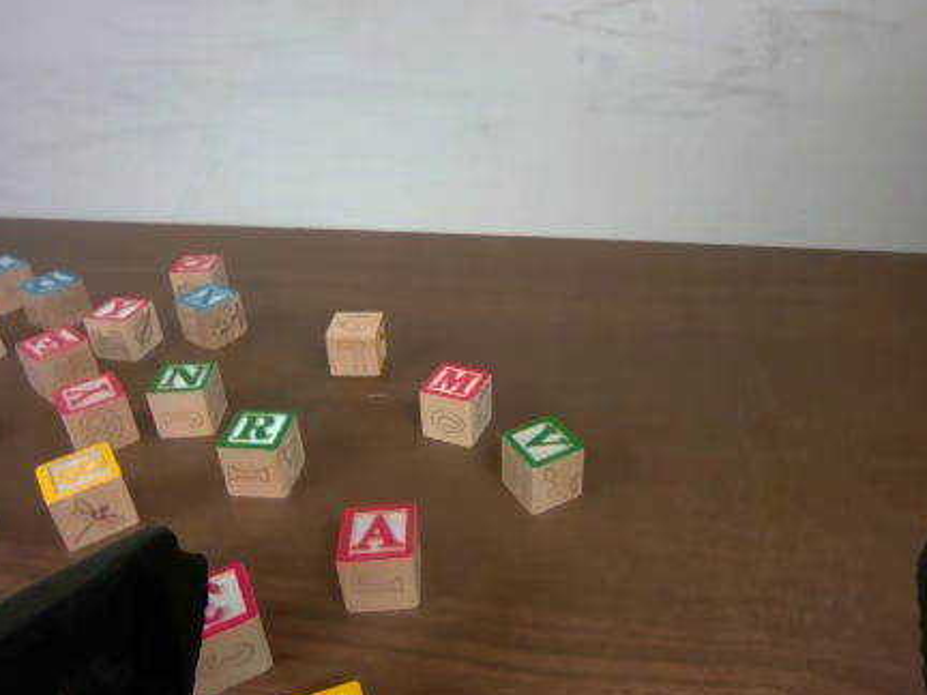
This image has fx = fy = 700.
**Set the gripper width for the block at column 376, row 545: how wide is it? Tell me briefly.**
Close to 32 millimeters.

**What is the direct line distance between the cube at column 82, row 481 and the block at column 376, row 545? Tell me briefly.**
142 millimeters or so.

